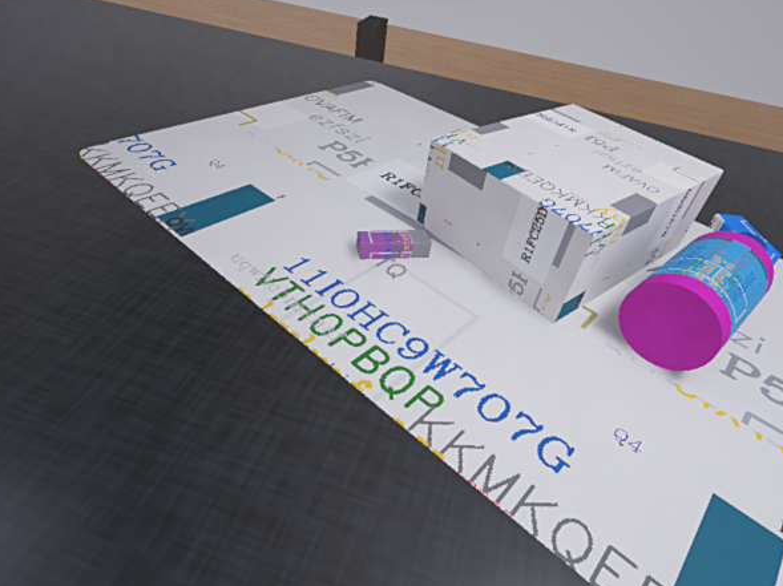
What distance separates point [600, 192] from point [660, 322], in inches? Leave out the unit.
3.7
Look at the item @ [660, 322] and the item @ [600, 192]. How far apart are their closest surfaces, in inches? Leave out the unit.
0.7
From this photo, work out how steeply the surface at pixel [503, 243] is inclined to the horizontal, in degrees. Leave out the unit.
90
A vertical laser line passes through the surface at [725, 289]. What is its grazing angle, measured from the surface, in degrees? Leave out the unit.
66
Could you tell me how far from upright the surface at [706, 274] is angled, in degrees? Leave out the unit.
89
